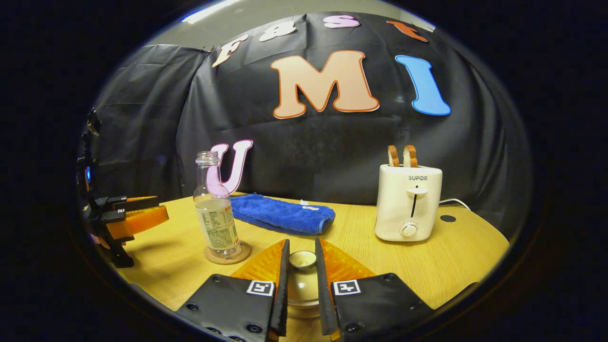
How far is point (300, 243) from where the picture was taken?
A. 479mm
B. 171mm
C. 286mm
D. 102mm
C. 286mm
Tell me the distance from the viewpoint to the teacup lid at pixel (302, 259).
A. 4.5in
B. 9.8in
A. 4.5in
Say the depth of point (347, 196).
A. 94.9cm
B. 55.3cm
B. 55.3cm
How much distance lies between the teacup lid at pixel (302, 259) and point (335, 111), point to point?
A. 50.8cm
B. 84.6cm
A. 50.8cm
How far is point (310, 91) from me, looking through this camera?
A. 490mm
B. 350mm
A. 490mm
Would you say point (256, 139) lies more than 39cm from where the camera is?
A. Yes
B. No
A. Yes
